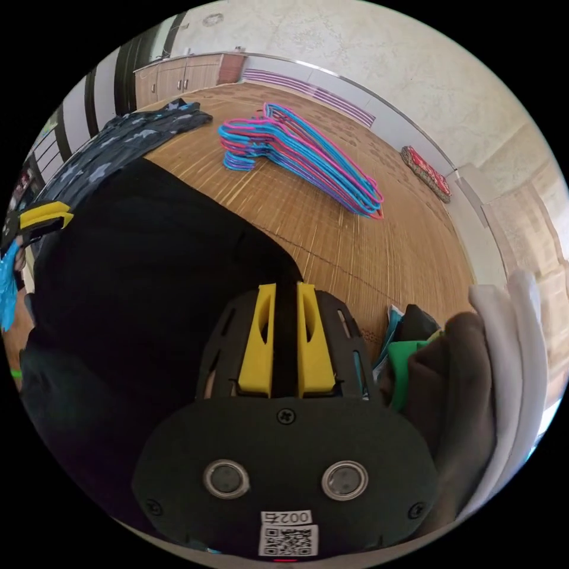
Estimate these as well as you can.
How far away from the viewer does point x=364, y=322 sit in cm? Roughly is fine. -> 29 centimetres
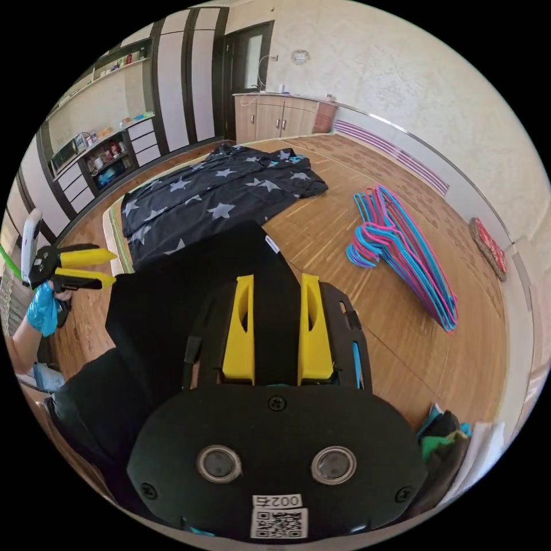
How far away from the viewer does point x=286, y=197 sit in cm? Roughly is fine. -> 48 centimetres
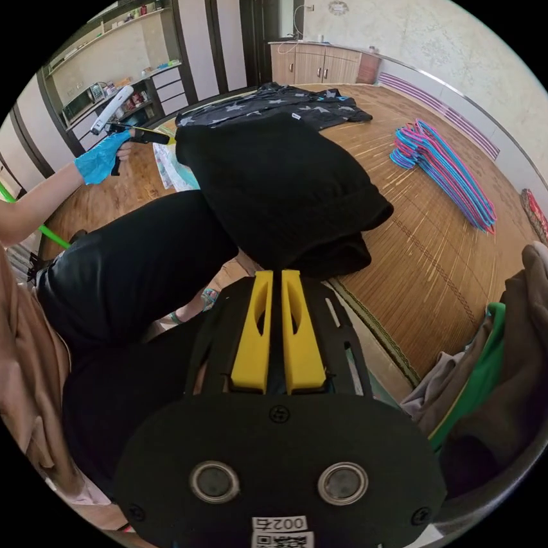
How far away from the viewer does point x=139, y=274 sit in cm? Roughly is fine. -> 24 centimetres
